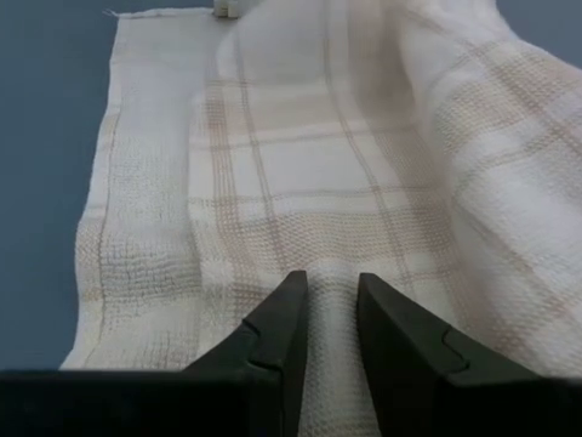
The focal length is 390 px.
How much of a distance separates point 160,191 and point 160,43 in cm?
7.6

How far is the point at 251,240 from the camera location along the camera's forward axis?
0.115 m

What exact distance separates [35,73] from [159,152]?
0.069m

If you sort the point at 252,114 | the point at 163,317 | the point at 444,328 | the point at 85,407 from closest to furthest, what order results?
the point at 85,407, the point at 444,328, the point at 163,317, the point at 252,114

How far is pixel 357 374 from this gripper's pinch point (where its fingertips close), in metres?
0.024

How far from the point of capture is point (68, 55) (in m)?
0.163

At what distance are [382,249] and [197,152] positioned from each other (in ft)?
0.227

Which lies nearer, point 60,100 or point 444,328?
point 444,328

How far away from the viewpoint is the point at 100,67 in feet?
0.523

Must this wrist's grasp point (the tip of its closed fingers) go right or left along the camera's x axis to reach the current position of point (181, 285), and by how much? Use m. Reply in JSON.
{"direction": "left", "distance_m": 0.043}

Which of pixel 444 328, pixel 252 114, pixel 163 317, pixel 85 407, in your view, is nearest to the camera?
pixel 85 407

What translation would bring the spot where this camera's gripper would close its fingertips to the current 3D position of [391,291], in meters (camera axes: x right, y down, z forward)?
(0.011, -0.002, -0.018)

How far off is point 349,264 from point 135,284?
6.0 cm

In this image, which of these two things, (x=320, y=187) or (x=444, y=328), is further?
(x=320, y=187)

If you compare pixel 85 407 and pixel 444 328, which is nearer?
pixel 85 407

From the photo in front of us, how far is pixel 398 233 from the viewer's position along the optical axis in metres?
0.120

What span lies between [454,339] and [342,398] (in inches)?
1.42

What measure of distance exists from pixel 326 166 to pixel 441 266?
0.048m

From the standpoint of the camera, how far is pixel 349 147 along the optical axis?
0.450 ft

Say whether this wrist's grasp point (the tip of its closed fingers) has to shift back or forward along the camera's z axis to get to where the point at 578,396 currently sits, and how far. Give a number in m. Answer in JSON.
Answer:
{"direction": "back", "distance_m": 0.075}

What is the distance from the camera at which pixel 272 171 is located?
0.129 meters

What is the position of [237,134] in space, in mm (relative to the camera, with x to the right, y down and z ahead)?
(-19, -30, 138)

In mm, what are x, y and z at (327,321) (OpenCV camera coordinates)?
(10, 26, 100)

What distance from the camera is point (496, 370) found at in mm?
58

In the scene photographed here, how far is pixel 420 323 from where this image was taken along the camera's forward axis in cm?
7.4

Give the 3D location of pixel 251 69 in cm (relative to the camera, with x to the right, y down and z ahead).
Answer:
(-1.5, -5.8, 15.4)

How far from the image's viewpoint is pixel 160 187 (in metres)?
0.126
